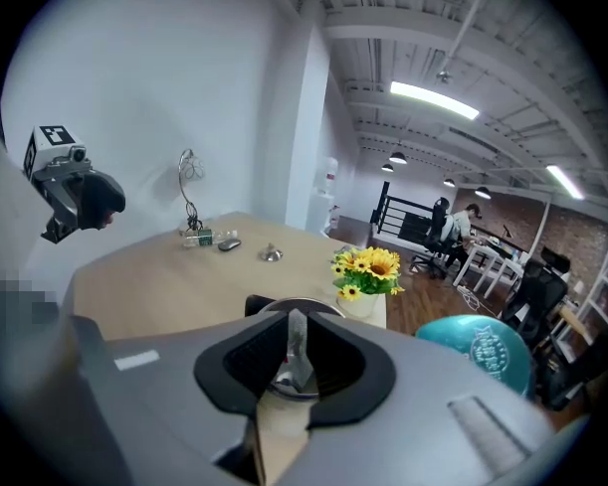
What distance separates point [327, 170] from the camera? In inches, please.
roughly 67.2 inches
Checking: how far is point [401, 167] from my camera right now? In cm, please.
roughly 467.5 centimetres
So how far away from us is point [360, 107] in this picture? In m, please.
roughly 2.839 metres
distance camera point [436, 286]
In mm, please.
roughly 1813 millimetres
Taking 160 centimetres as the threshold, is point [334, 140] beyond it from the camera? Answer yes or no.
yes
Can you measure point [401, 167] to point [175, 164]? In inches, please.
roughly 251.3 inches
